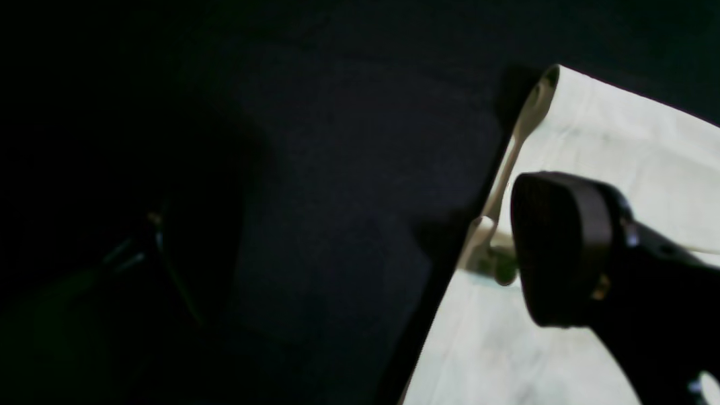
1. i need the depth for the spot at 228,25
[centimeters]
Roughly 24.1 centimeters.
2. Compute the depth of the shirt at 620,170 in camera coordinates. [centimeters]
Roughly 20.9 centimeters.
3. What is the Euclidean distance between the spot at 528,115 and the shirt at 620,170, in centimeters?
The distance is about 6.4 centimeters.
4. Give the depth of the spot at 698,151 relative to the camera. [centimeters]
Approximately 20.5 centimeters.
